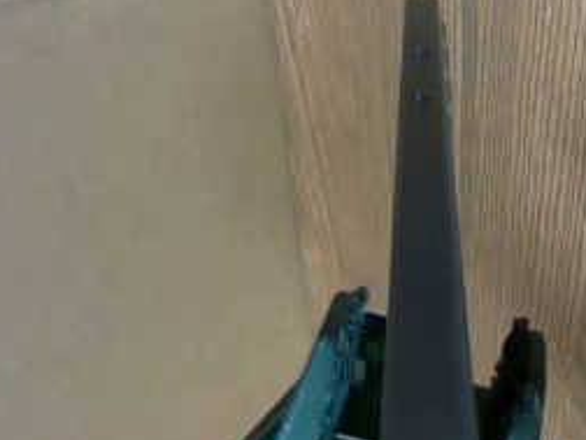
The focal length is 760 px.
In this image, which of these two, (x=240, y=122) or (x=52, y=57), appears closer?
(x=52, y=57)

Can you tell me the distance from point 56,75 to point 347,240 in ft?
0.721

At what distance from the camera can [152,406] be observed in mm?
576

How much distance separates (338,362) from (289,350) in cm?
52.6

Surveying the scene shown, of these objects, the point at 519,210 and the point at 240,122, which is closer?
the point at 519,210

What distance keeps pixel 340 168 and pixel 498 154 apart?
0.478 feet

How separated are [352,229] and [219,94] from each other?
0.128 m

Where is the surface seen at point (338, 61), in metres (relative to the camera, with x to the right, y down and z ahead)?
(0.029, -0.096, 0.463)

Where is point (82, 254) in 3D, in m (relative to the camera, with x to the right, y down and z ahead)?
(-0.121, 0.021, 0.487)

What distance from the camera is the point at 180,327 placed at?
56.2 cm

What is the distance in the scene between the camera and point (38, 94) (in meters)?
0.431

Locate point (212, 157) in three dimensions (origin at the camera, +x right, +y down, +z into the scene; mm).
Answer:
(-49, -41, 517)

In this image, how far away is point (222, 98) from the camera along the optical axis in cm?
50.3

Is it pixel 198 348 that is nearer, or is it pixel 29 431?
pixel 29 431

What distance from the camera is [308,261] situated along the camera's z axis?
2.003 feet

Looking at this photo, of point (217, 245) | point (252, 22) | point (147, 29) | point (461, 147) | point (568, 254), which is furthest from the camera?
point (217, 245)

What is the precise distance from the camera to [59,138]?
1.472 feet

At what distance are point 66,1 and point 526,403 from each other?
1.206ft

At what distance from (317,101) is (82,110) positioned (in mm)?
140

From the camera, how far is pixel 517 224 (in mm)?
399

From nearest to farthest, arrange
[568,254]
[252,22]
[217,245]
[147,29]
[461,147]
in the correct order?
[568,254], [461,147], [147,29], [252,22], [217,245]

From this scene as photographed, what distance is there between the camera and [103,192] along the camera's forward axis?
47.8cm

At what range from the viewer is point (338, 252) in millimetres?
566
